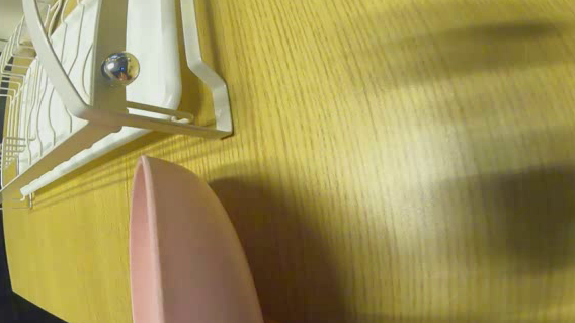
Operator: The rack located at 101,61 — depth, in mm?
Robot: Maybe 119 millimetres.
Operator: Looking at this photo, is pixel 306,209 or pixel 227,128 farther from where the picture was taken?
Robot: It would be pixel 227,128.
Operator: Has the desk located at 435,122 got more than 200 millimetres of space between it and the camera? Yes or no?
Robot: No.
Operator: From the camera's viewpoint, is pixel 195,209 closer in than pixel 442,18? Yes or no?
Robot: Yes.
Operator: How far from the camera would you say pixel 479,257 is, in mm?
Robot: I'd estimate 111 millimetres.
Operator: What depth does the camera see pixel 340,299 at, in mm?
Robot: About 139 millimetres.
Operator: What's the distance between the desk located at 435,122 and the rack located at 101,61, in mm?
Robot: Close to 142 millimetres.
